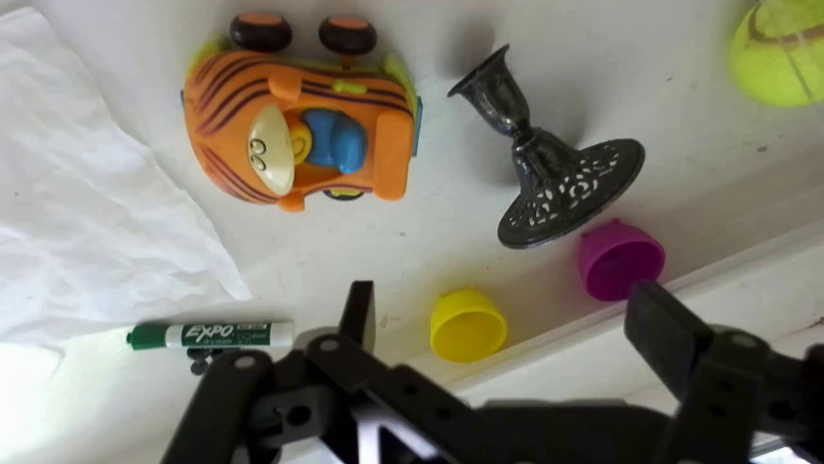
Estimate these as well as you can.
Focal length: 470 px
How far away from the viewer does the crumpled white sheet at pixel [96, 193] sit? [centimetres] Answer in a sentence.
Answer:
In camera coordinates, the crumpled white sheet at pixel [96, 193] has a depth of 29.1 centimetres.
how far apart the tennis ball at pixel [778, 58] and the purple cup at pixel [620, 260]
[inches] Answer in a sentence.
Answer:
As the crow flies, the tennis ball at pixel [778, 58] to the purple cup at pixel [620, 260] is 6.4 inches.
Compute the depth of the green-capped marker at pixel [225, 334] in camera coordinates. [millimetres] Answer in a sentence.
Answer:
Seen from the camera, the green-capped marker at pixel [225, 334] lies at a depth of 364 millimetres.
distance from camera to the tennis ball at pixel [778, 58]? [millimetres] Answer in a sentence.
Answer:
The tennis ball at pixel [778, 58] is at a depth of 247 millimetres.
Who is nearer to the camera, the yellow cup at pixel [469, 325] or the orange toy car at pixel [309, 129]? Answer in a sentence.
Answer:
Between the yellow cup at pixel [469, 325] and the orange toy car at pixel [309, 129], the one more in the foreground is the orange toy car.
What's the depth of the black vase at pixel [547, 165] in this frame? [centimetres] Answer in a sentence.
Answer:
The distance between the lens and the black vase at pixel [547, 165] is 25.7 centimetres.
